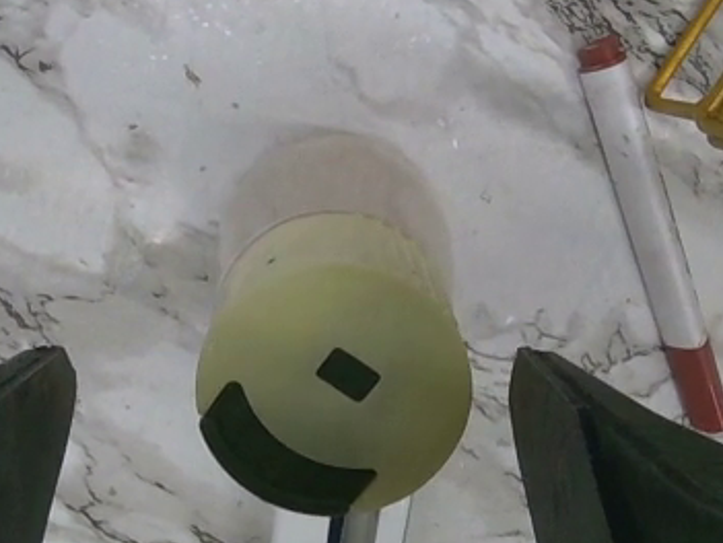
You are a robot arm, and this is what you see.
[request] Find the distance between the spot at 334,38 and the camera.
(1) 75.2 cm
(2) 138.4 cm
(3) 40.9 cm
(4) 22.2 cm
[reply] 4
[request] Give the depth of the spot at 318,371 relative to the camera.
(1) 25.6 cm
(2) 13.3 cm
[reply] 2
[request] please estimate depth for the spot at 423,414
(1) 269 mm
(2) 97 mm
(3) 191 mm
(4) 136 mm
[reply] 4
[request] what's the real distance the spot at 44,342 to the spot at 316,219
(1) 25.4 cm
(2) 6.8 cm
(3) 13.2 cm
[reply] 3
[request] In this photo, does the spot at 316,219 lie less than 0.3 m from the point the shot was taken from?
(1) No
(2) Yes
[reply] 2
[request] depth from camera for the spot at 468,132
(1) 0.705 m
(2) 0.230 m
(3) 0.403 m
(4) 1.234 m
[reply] 2
